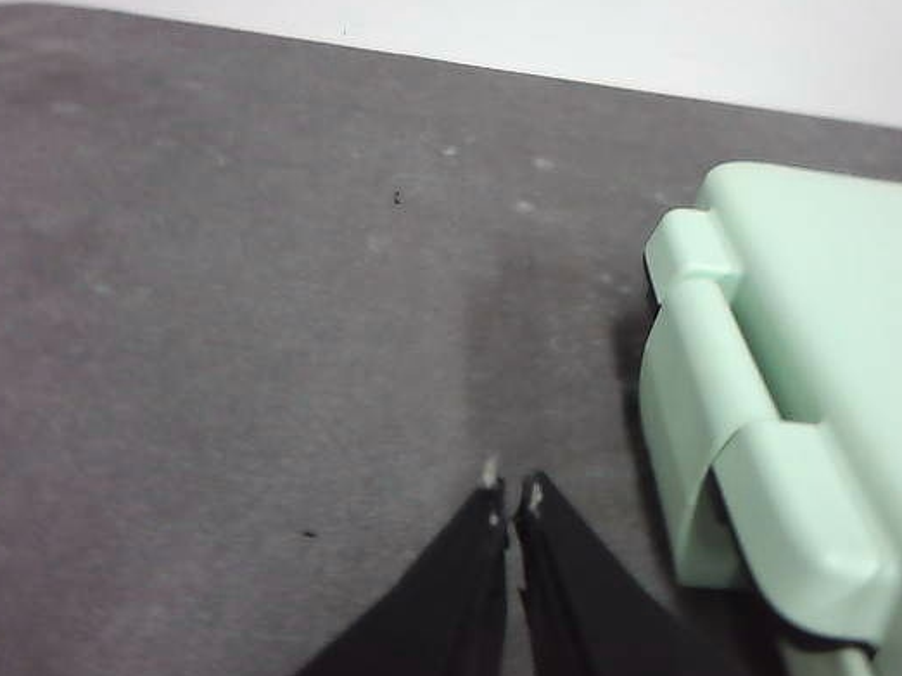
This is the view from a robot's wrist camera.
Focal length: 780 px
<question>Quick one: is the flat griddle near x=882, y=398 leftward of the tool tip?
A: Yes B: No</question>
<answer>B</answer>
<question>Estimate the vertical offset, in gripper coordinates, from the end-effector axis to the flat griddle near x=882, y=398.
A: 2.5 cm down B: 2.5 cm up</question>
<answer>A</answer>
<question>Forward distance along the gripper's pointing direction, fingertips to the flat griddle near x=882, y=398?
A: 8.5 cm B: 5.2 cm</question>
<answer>A</answer>
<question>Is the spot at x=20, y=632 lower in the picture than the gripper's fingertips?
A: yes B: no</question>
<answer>A</answer>
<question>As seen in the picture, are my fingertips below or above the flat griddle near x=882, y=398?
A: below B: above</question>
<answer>A</answer>
